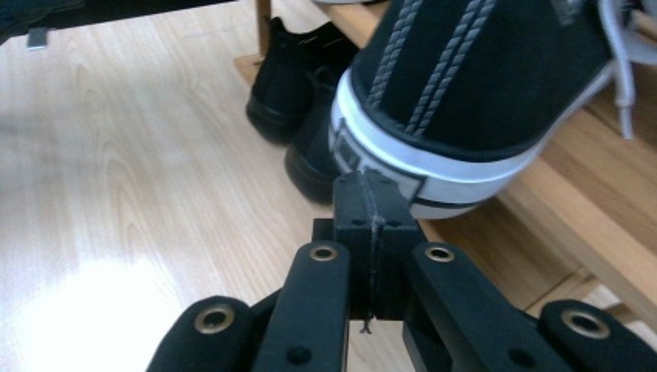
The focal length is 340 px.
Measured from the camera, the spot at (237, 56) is 48 cm away.
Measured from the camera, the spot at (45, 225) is 31 cm away.
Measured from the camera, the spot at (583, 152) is 17 cm away.
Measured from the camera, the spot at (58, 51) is 45 cm away.
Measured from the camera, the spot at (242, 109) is 42 cm away.
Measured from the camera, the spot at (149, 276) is 29 cm away.
